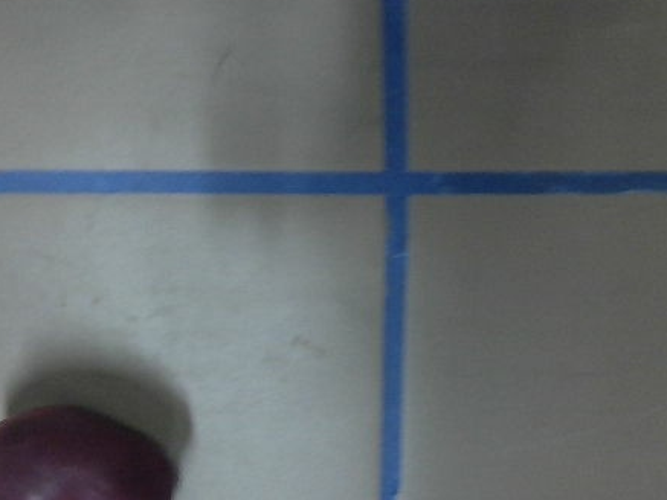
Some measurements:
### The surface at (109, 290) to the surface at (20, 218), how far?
My estimate is 4.2 centimetres.

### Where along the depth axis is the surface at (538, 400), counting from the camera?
The camera is 30.7 centimetres from the surface at (538, 400).

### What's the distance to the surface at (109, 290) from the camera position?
Maybe 27.1 centimetres.

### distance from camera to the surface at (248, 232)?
It's roughly 27.1 centimetres from the lens.

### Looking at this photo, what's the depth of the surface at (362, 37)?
25.5 centimetres or so.

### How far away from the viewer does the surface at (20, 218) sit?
About 26.0 centimetres.

